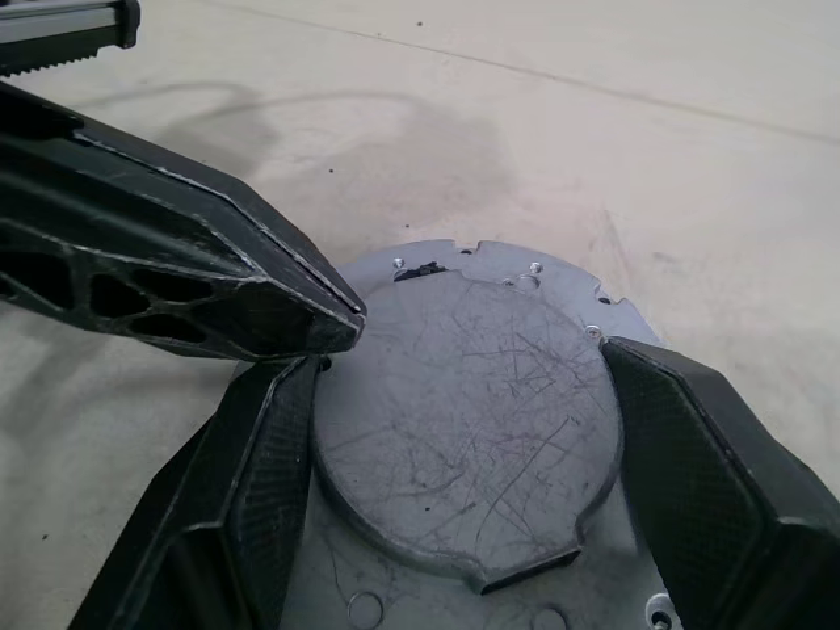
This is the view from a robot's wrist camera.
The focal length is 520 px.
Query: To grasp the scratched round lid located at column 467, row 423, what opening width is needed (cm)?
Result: About 5.3 centimeters.
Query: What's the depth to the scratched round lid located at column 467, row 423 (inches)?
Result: About 3.6 inches.
